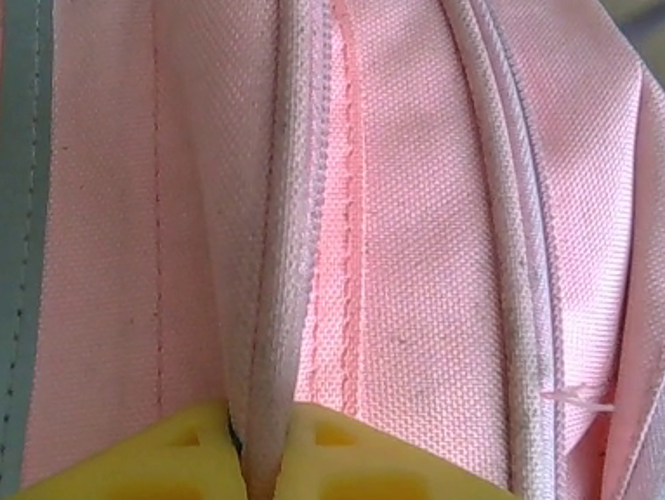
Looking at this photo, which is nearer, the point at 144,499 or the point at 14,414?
the point at 144,499

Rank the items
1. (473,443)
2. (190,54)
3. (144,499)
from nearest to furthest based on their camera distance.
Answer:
1. (144,499)
2. (190,54)
3. (473,443)

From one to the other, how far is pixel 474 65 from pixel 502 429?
64 millimetres

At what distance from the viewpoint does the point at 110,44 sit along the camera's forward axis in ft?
0.351

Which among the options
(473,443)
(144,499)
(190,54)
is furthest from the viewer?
(473,443)

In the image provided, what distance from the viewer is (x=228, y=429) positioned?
0.271 ft

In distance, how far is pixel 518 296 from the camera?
12.2 cm

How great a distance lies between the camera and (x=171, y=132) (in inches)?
4.04

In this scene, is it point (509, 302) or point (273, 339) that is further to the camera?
point (509, 302)

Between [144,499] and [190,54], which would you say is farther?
[190,54]

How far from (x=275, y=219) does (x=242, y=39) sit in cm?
2.7

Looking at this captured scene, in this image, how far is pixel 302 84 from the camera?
91mm

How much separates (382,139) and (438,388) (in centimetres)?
4.3

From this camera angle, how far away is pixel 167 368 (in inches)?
3.96

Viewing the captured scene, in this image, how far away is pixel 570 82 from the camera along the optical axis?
15.1 centimetres

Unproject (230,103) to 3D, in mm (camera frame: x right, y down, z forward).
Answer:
(-14, -20, 92)

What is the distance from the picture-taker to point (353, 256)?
117mm

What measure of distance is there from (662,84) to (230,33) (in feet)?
2.435

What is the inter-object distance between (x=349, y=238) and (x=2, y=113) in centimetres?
6.1

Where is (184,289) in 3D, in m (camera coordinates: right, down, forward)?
(-0.022, 0.006, 0.100)

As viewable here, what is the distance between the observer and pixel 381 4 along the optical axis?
0.128 meters

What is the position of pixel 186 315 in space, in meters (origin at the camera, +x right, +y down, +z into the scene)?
(-0.021, 0.009, 0.100)
